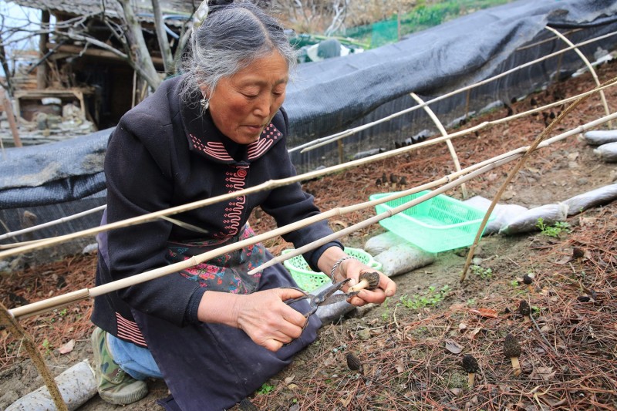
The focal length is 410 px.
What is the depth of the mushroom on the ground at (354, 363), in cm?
172.1
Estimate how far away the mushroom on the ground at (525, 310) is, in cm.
174.3
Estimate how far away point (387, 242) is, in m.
2.984
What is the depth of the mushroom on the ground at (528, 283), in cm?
195.5
